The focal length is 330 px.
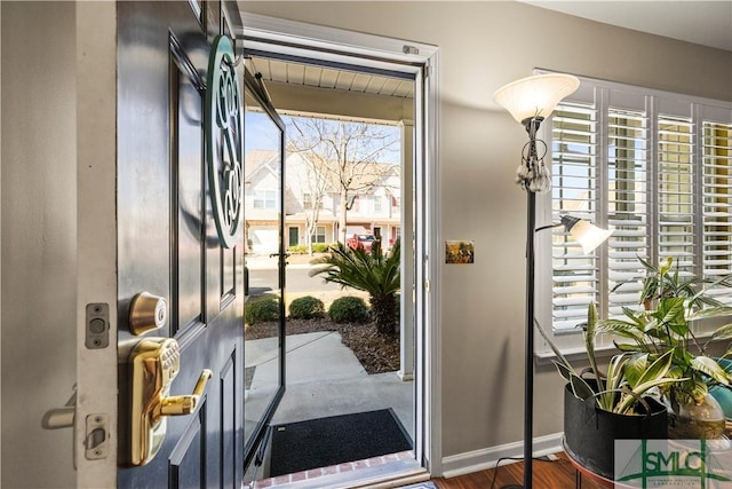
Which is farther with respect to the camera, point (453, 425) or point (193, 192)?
point (453, 425)

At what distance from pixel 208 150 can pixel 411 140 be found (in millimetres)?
2256

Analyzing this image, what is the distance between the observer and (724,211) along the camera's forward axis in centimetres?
215

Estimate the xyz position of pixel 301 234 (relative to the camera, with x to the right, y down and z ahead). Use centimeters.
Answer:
(-77, -12, 388)

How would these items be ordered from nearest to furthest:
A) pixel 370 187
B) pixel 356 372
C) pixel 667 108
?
pixel 667 108
pixel 356 372
pixel 370 187

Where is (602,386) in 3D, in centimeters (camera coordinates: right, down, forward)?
(88, 53, 121)

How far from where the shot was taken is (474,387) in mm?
1655

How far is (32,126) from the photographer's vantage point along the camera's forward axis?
22.9 inches

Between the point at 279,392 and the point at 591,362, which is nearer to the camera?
the point at 591,362

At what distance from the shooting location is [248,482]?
4.98ft

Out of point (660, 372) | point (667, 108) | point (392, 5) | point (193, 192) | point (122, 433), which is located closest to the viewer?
point (122, 433)

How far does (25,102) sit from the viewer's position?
1.89 ft

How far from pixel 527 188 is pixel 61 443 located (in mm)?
1636

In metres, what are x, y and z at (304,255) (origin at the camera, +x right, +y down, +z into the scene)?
(-0.72, 0.14, 3.87)

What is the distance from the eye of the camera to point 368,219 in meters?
4.04

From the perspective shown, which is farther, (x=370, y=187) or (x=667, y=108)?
(x=370, y=187)

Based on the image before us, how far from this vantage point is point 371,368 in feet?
9.96

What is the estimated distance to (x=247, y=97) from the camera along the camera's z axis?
1.68m

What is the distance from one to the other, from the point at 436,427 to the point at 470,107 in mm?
1589

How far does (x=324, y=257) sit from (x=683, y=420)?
2.82m

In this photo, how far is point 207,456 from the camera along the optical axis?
781 mm

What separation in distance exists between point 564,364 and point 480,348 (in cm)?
42

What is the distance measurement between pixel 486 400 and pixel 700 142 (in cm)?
210
